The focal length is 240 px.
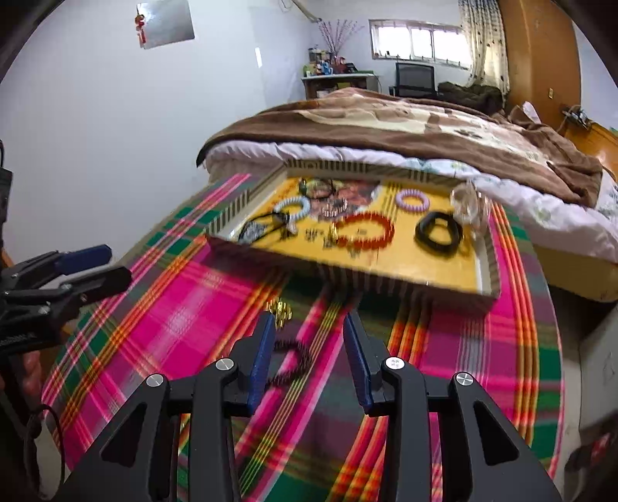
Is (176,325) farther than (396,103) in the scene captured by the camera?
No

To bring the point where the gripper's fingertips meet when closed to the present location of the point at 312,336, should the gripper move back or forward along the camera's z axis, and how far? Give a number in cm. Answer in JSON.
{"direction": "forward", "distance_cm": 6.6}

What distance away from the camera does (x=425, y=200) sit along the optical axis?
0.992ft

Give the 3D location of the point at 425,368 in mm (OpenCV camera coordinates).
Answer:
(93, 86, 157)

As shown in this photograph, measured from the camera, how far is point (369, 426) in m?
0.13

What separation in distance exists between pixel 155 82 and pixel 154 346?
1512 mm

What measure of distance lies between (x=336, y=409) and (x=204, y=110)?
1.75 metres

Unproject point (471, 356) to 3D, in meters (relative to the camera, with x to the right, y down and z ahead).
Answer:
(0.139, 0.082, 0.153)

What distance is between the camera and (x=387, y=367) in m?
0.07

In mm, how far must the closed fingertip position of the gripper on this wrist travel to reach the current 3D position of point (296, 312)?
88

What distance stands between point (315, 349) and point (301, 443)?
0.08m

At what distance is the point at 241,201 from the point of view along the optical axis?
1.067ft

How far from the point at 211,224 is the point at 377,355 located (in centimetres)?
26.1

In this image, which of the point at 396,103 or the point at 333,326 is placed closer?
the point at 333,326

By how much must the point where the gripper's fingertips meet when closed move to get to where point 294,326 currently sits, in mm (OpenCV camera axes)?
(-13, 23, 76)

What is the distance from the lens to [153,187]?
1163 millimetres

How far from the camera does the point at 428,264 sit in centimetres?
23.0

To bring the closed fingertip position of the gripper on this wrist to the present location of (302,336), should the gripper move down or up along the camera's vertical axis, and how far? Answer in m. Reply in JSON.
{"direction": "down", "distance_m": 0.030}

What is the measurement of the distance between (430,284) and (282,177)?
1.051ft

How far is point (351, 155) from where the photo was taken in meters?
0.61

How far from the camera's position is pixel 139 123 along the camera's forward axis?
92.6cm

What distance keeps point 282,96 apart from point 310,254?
90.02 inches

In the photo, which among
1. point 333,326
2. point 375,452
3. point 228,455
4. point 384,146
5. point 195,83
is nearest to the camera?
point 228,455

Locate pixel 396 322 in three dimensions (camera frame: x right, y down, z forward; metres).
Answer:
(0.078, 0.055, 0.193)

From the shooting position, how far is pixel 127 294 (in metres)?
0.26

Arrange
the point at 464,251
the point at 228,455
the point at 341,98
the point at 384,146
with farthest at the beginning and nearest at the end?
the point at 341,98
the point at 384,146
the point at 464,251
the point at 228,455
